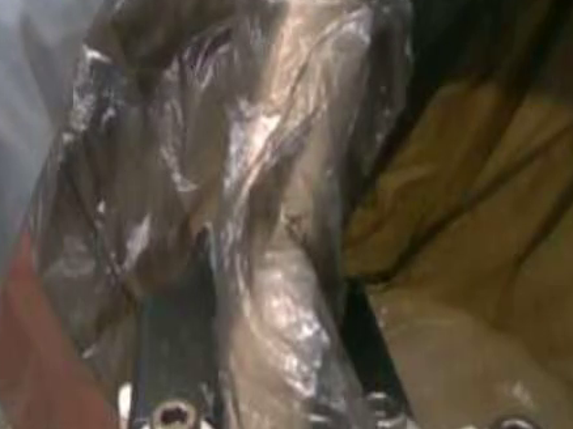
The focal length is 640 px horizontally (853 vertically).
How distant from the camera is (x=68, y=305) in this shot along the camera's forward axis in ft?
0.492

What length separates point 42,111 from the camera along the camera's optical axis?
1.264 ft

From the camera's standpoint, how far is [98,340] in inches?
5.93

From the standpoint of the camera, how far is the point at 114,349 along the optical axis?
151 mm

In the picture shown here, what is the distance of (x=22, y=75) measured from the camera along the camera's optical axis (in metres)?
0.374

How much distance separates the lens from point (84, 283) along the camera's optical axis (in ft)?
0.492

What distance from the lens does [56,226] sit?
0.149 metres

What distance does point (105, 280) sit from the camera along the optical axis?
0.491 ft

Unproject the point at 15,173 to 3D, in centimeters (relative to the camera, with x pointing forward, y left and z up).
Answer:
(36.1, 16.1, 1.8)

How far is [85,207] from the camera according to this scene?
15.0 centimetres
